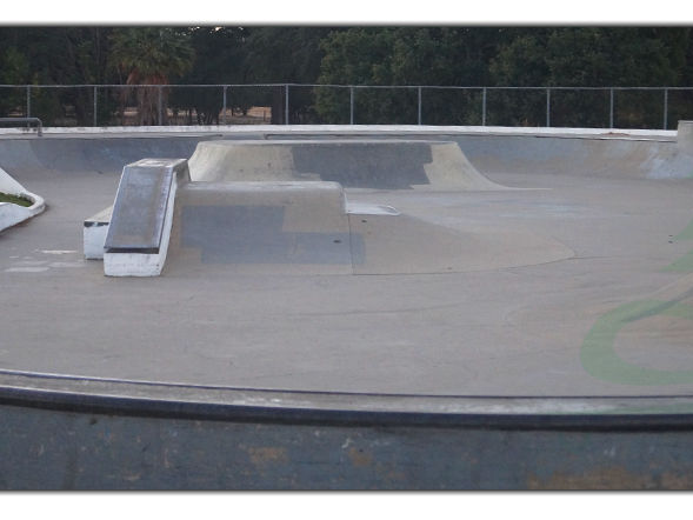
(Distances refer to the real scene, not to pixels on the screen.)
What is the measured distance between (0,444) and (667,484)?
9.87 feet

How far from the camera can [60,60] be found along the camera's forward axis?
5430 centimetres

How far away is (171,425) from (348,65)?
138 ft

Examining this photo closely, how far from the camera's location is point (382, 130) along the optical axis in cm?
3082

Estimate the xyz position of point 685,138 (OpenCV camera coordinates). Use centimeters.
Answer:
(770, -277, 2188)

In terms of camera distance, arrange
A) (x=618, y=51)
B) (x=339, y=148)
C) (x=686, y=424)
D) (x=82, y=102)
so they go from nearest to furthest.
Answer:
(x=686, y=424), (x=339, y=148), (x=618, y=51), (x=82, y=102)

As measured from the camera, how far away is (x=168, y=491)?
4415 mm

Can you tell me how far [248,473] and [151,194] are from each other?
6.34 m

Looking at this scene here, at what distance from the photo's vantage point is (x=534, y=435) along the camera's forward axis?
417cm

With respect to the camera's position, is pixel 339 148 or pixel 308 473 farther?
pixel 339 148

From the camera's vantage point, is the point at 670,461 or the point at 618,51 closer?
the point at 670,461

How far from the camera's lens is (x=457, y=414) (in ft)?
13.7

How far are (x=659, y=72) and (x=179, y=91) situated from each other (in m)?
26.9

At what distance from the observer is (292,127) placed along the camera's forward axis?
31121mm

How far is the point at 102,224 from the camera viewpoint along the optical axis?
10.6 m

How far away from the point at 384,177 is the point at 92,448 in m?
14.8

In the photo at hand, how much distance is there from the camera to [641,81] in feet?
128

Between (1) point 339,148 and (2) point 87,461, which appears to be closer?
(2) point 87,461

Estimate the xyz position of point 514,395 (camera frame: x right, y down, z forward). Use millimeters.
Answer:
(808, 654, 4685)

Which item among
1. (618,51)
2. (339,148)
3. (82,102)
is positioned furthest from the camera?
(82,102)

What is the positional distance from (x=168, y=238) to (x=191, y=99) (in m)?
44.3

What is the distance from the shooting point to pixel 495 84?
4267 centimetres

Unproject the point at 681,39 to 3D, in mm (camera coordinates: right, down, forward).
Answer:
(14338, -9451, 41208)
